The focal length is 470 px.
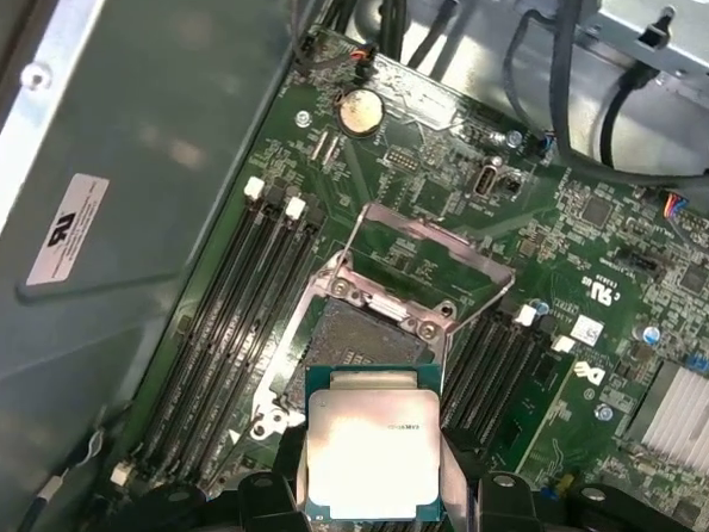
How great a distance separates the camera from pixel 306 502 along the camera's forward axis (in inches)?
5.99

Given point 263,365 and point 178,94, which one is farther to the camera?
point 263,365

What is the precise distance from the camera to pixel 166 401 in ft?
0.760

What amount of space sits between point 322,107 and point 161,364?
0.148 m

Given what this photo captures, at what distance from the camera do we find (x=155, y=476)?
0.225 meters

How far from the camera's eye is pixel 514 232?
0.755 feet

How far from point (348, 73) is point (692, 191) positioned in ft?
0.603

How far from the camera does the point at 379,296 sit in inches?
8.66

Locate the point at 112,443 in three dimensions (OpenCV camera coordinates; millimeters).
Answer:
(-121, 88, 232)

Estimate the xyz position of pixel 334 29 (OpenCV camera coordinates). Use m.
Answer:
(-0.010, -0.120, 0.237)

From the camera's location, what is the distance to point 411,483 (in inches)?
6.04

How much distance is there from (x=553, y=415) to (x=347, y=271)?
126 millimetres

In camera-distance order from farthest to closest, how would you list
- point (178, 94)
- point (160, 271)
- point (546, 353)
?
point (546, 353)
point (160, 271)
point (178, 94)

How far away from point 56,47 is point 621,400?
0.262m

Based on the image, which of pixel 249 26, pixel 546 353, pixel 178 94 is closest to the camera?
pixel 178 94

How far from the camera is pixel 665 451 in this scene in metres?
0.227

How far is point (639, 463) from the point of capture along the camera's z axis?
236 millimetres

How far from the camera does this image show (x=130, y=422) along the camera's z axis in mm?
233

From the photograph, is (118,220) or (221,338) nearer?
(118,220)

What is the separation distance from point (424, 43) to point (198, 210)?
14.0cm

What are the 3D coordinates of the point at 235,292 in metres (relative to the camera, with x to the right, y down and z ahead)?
(-0.058, 0.013, 0.228)

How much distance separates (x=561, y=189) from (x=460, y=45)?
88 millimetres

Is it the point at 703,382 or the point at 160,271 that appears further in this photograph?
the point at 703,382
